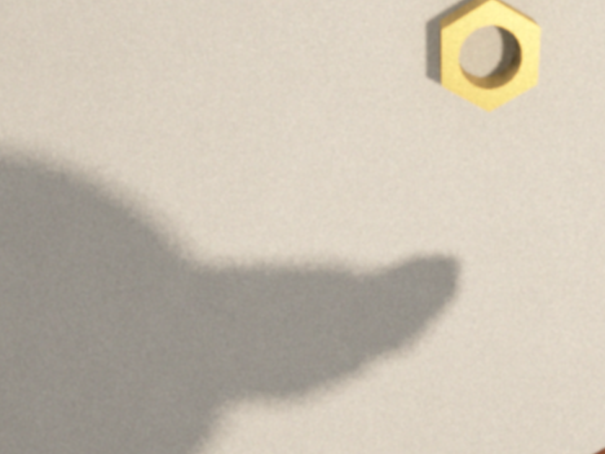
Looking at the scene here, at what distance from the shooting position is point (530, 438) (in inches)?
8.27

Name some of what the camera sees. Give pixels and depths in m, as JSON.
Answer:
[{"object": "nut", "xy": [503, 80], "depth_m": 0.165}]

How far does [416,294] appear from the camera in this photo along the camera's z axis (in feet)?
0.640

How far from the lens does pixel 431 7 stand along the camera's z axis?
0.548 feet

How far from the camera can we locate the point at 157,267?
7.82 inches

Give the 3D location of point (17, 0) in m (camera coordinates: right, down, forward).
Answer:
(-0.057, -0.045, 0.176)

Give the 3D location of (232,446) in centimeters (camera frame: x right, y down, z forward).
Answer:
(-1.9, 5.9, 22.0)

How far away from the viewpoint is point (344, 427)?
0.214m

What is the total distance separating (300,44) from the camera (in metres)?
0.173

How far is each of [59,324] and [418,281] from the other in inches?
3.51

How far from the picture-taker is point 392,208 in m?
0.186

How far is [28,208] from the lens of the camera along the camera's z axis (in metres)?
0.195
